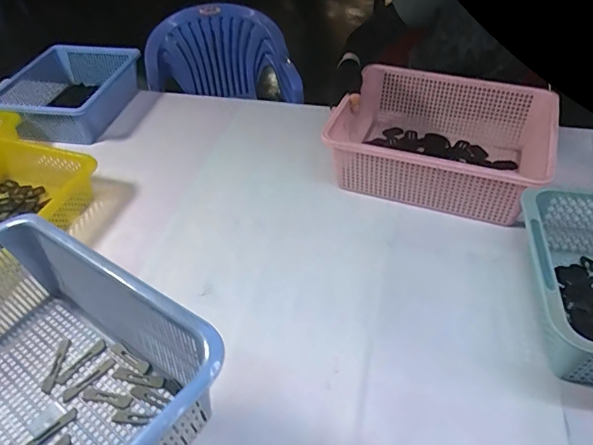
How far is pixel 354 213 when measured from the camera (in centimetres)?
93.8

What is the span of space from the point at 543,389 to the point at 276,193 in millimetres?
577

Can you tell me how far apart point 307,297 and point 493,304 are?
0.286m

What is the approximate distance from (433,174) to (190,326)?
609mm

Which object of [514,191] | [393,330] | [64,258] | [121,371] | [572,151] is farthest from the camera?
[572,151]

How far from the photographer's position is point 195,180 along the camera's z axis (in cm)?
98.5

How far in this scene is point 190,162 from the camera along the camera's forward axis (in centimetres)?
102.7

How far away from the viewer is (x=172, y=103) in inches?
49.93

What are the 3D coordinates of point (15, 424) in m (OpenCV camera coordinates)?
(-0.270, 0.194, 0.461)

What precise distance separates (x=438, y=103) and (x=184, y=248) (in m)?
0.647

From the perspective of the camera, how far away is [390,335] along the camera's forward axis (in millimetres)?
701

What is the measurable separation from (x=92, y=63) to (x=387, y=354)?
1.176 meters

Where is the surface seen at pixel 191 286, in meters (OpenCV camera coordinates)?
(-0.174, 0.106, 0.792)

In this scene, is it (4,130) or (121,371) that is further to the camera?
(4,130)

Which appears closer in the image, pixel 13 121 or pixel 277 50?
pixel 13 121

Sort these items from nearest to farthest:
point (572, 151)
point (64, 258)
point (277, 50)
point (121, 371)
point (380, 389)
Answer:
point (121, 371) → point (64, 258) → point (380, 389) → point (572, 151) → point (277, 50)

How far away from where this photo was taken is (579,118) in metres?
1.114

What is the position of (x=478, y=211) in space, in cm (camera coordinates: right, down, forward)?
(33.3, -2.0, 88.0)

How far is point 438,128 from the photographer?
1102 millimetres

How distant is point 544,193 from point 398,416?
412 mm

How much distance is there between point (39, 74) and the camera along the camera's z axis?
132.3 cm

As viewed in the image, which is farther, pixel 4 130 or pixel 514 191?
pixel 4 130

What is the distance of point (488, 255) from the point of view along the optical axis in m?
0.808
